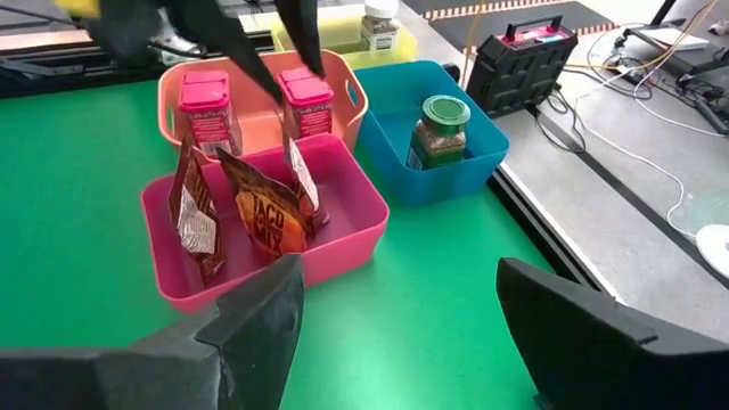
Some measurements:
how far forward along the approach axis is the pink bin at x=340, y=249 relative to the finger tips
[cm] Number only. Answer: 18.0
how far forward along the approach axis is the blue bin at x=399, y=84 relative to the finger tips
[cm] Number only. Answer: 43.0
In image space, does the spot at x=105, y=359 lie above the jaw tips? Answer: no
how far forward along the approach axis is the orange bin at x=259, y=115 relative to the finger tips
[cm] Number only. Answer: 39.8
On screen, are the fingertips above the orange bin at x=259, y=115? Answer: no
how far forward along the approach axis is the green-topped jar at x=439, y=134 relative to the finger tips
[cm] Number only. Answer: 25.6
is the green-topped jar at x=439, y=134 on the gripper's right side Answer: yes
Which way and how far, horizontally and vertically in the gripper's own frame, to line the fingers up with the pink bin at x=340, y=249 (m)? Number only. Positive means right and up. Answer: -0.035, -0.086
